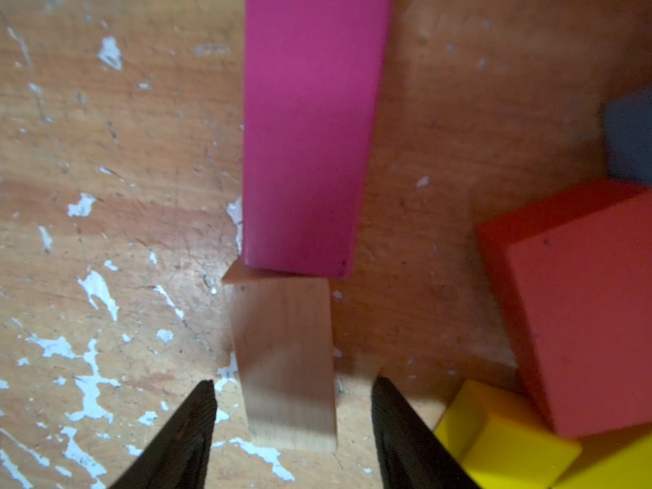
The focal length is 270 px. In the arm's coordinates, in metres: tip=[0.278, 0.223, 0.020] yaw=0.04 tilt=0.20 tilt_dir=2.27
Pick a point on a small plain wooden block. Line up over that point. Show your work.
Small plain wooden block: pixel (284, 360)
Spot straight below the gripper: (296, 395)
Offset right in the image ≈ -0.003 m
Offset up in the image ≈ 0.021 m
Image right, in the arm's axes = (cos(yaw), sin(yaw)) = (cos(0.04), sin(0.04)) = (0.999, 0.040)
Image up, in the arm's axes = (-sin(yaw), cos(yaw)) = (-0.040, 0.999)
Move = offset right * image right + offset up * image up = -0.003 * (0.999, 0.040) + 0.021 * (-0.040, 0.999) = (-0.004, 0.021) m
New position = tip + move = (0.278, 0.223) + (-0.004, 0.021) = (0.274, 0.244) m
Distance to move = sqrt((-0.004)^2 + 0.021^2) = 0.021 m
Lined up before the move (within 0.02 m)? 0.021 >= 0.02, so no
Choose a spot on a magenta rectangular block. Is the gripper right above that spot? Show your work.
Magenta rectangular block: pixel (309, 135)
Spot straight below the gripper: (296, 395)
Offset right in the image ≈ 0.003 m
Offset up in the image ≈ 0.079 m
Image right, in the arm's axes = (cos(yaw), sin(yaw)) = (cos(0.04), sin(0.04)) = (0.999, 0.040)
Image up, in the arm's axes = (-sin(yaw), cos(yaw)) = (-0.040, 0.999)
Move = offset right * image right + offset up * image up = 0.003 * (0.999, 0.040) + 0.079 * (-0.040, 0.999) = (0.000, 0.079) m
New position = tip + move = (0.278, 0.223) + (0.000, 0.079) = (0.278, 0.302) m
Distance to move = sqrt(0.000^2 + 0.079^2) = 0.079 m
Lined up (within 0.02 m)? 0.079 >= 0.02, so no
